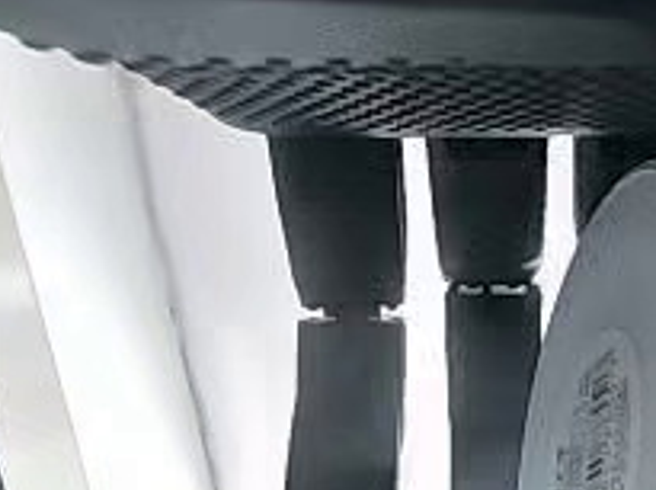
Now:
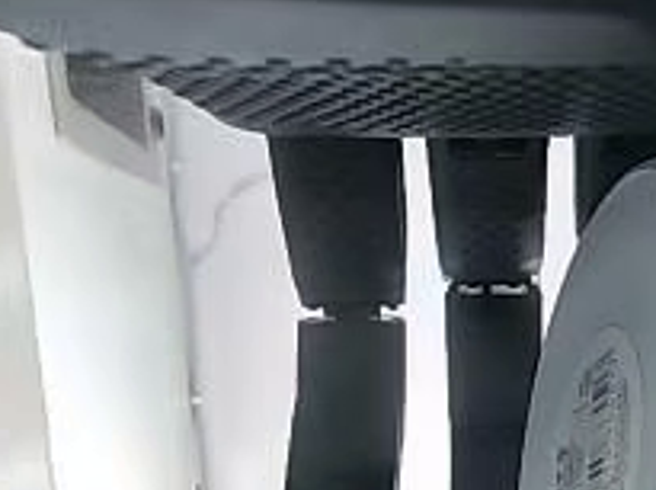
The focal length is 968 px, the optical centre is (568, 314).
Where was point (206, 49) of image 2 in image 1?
on the gripper
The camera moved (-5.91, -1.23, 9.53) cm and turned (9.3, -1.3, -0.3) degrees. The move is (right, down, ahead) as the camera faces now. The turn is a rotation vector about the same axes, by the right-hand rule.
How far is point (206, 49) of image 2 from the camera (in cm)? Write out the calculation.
Match in image 1: it moves with the camera, so can't triangulate
Depth ≈ 6.5 cm
